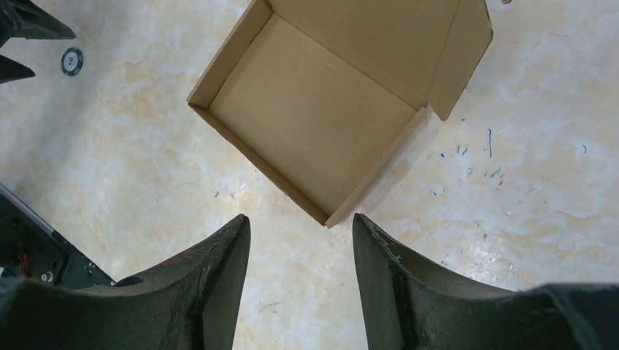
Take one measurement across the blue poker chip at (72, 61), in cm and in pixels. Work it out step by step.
Real size ≈ 4.0 cm
Edges: (72, 47), (72, 76)
Size in pixels = 76 − 47 = 29 px
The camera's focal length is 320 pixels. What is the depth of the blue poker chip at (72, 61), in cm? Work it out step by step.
Depth = focal length × real size / size in pixels = 320 × 4.0 / 29 = 44.1 cm
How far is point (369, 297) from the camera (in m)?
0.112
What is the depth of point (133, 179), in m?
0.388
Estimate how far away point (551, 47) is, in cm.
25.4
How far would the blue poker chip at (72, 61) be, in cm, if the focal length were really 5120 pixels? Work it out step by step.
Depth = focal length × real size / size in pixels = 5120 × 4.0 / 29 = 706.2 cm
